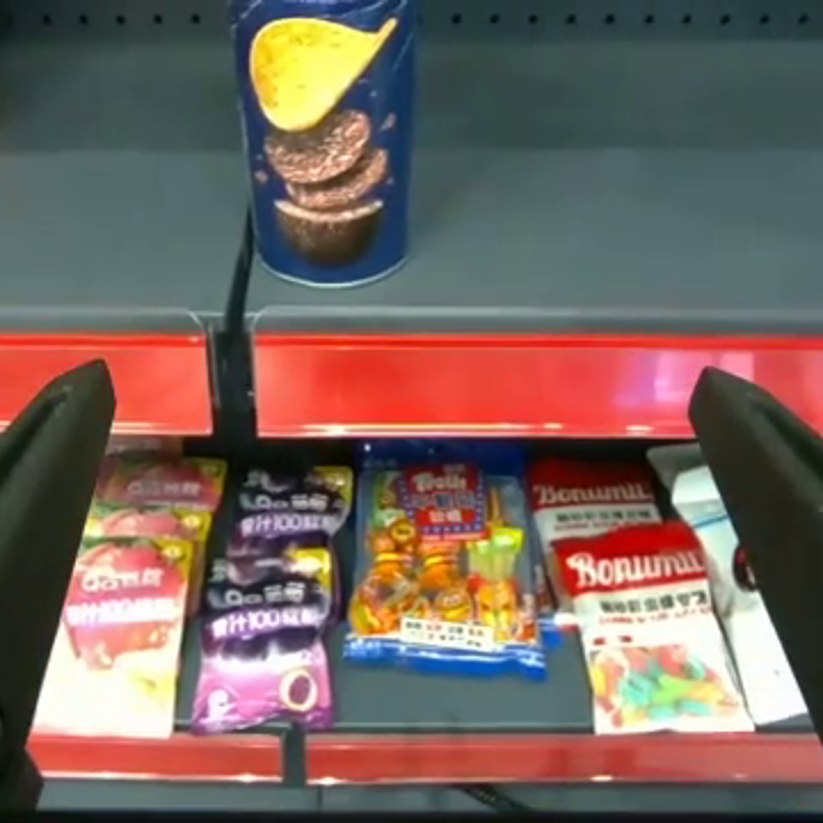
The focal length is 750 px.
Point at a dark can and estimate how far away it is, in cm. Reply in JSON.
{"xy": [323, 49], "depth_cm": 23.4}
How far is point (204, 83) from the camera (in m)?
0.433
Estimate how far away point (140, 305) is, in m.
0.291
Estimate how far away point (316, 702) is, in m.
0.584
